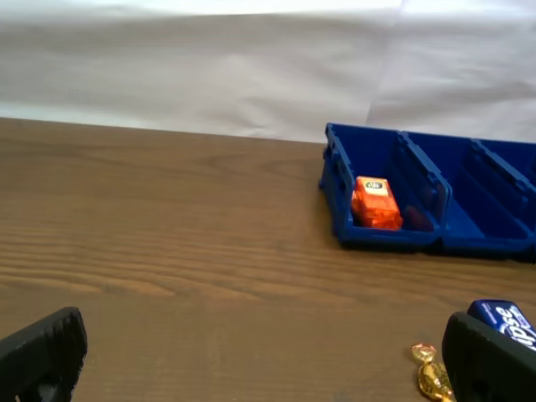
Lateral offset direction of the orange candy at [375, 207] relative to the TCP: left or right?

right

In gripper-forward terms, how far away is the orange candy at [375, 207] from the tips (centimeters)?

27.9 cm

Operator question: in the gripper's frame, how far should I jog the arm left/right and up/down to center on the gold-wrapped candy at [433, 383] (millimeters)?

119 mm right, then 162 mm down

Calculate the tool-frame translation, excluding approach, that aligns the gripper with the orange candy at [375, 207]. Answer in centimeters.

10.6 cm right, then 10.9 cm down

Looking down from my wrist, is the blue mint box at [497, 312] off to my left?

no

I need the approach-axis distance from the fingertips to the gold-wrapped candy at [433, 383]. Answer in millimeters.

113 mm

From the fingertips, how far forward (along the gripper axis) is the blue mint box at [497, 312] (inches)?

6.7 in

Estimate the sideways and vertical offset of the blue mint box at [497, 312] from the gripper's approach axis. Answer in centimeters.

18.8 cm right, then 14.6 cm down

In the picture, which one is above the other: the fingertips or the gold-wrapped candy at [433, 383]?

the fingertips

